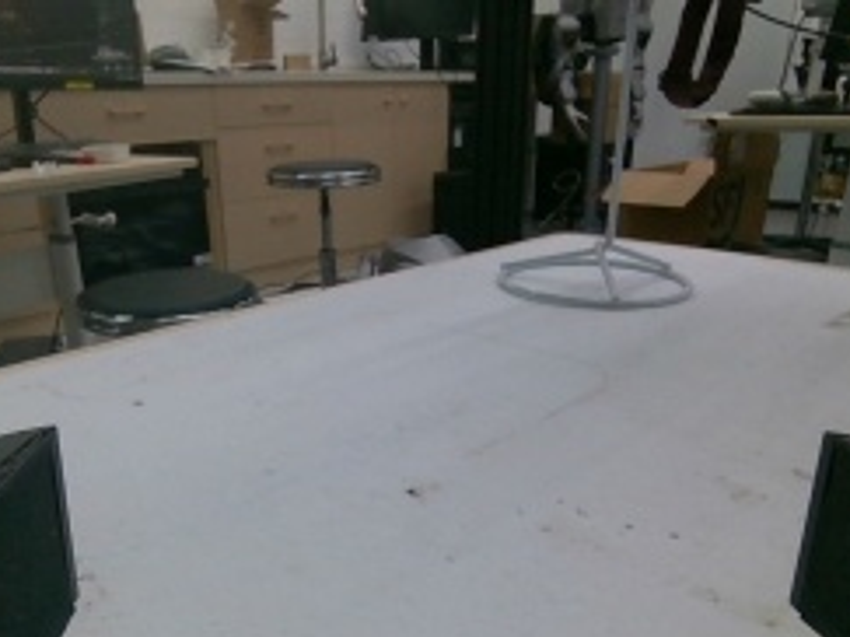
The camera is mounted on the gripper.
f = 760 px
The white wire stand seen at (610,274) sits fifty-two centimetres from the camera.
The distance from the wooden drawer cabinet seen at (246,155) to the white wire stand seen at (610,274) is two hundred fifty-two centimetres.
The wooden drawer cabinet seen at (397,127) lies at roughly three hundred twenty-two centimetres from the camera.
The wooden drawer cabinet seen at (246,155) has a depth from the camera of two hundred eighty-two centimetres.
